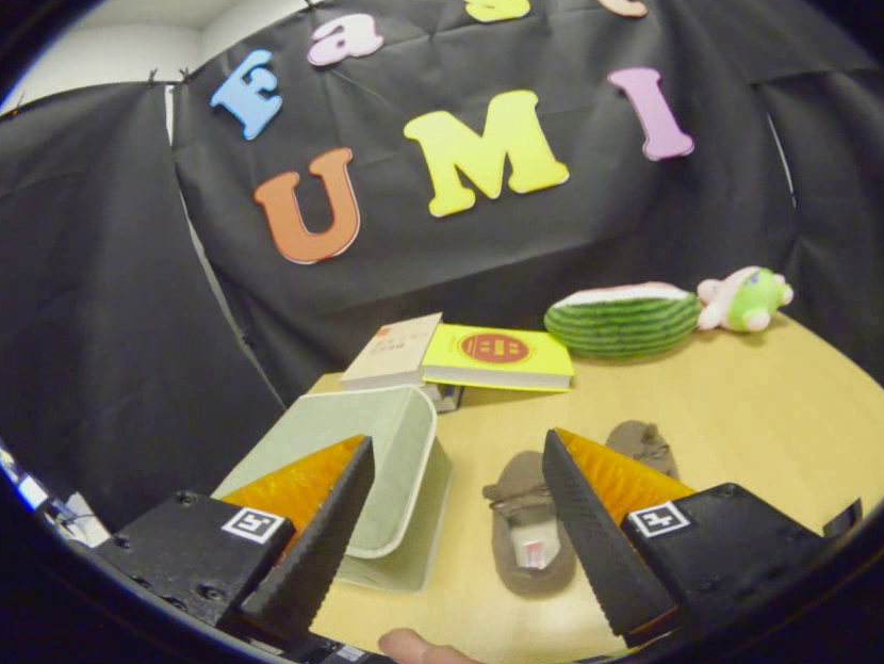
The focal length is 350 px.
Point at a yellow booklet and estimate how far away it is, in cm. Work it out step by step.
Position in the image: (498, 358)
Endpoints: (426, 352), (571, 364)
Size in the image = √((571 − 426)² + (364 − 352)²) = 145 px
Actual size ≈ 26.0 cm
Depth = focal length × actual size / size in the image = 350 × 26.0 / 145 = 62.8 cm
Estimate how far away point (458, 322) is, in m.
0.908
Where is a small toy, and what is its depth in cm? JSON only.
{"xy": [745, 297], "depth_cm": 47.8}
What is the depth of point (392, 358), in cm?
64.2
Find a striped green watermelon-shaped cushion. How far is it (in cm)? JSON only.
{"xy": [626, 321], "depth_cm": 55.4}
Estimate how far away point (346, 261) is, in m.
0.903
